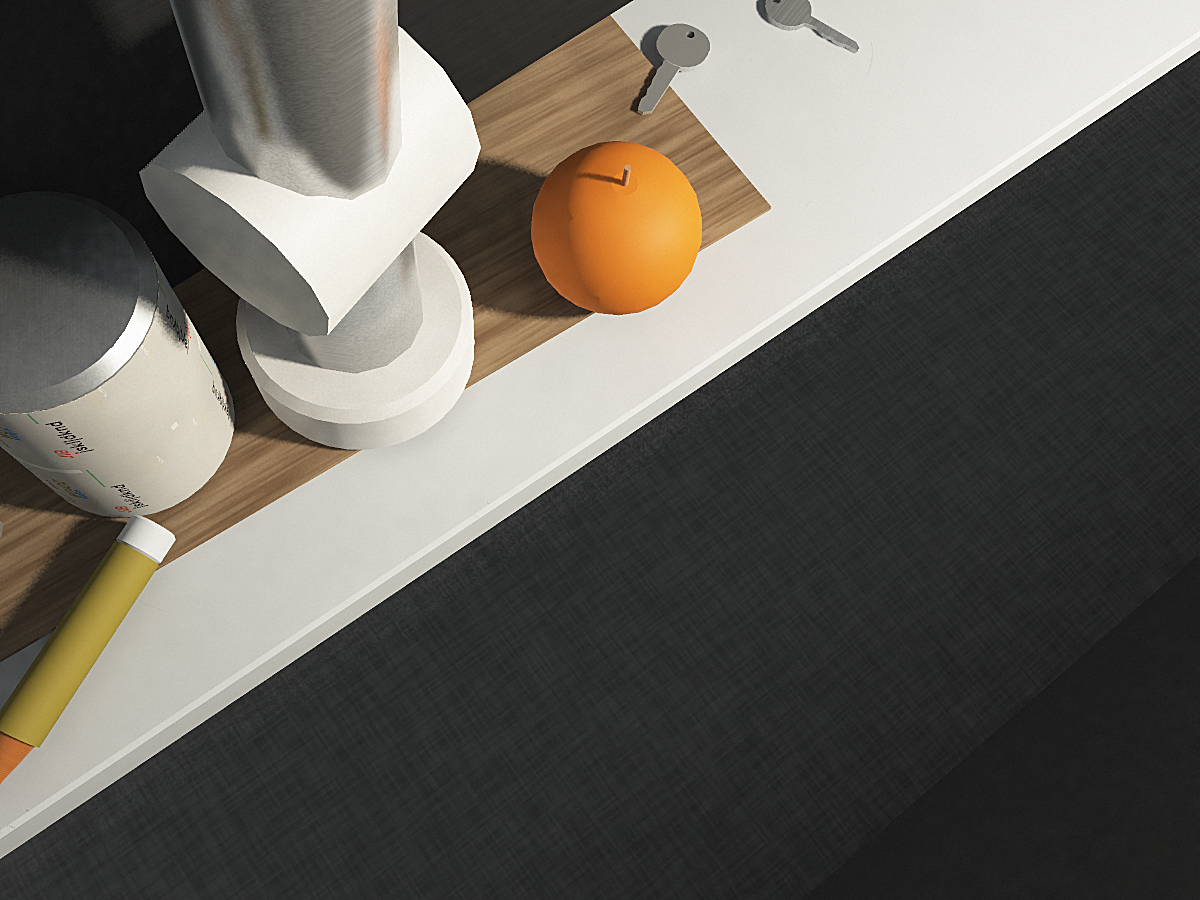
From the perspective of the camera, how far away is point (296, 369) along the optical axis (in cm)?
39.7

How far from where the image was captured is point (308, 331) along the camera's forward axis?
1.085 feet

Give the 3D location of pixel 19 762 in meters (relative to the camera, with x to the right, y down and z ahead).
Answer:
(-0.196, 0.106, 0.367)

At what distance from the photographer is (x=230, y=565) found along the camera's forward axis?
40.7cm

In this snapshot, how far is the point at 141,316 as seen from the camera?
32.0cm

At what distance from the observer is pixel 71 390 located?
1.019 feet

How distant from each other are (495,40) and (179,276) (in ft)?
0.544

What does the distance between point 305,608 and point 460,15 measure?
0.792 ft

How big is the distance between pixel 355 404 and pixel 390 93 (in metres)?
0.145

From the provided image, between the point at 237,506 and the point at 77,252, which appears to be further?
the point at 237,506

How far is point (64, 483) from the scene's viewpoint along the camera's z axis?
1.207 feet

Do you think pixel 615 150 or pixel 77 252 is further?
pixel 615 150

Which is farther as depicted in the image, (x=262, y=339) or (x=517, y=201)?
(x=517, y=201)

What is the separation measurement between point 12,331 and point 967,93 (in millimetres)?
423

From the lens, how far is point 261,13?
0.733 ft

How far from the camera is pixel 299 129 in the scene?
0.859ft

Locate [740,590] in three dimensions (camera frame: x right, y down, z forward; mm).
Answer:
(159, 159, 1226)
